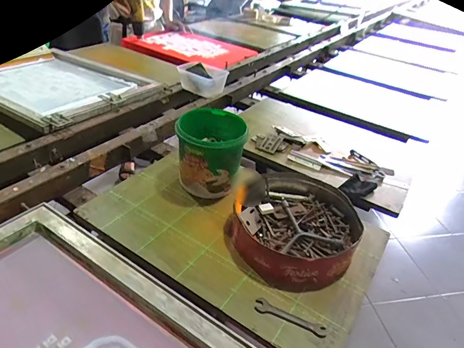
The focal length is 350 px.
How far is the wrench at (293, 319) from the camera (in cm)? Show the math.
Edge pixels: (255, 302), (327, 335)
Real size across the line of sight ≈ 13.7 cm
Apparent size = √((327 - 255)² + (335 - 302)²) = 79 px
Depth = focal length × real size / apparent size = 350 × 13.7 / 79 = 60.7 cm
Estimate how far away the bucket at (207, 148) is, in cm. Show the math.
Edge pixels: (211, 107), (211, 199)
Real size across the line of sight ≈ 22.3 cm
Apparent size = 199 - 107 = 92 px
Depth = focal length × real size / apparent size = 350 × 22.3 / 92 = 84.8 cm
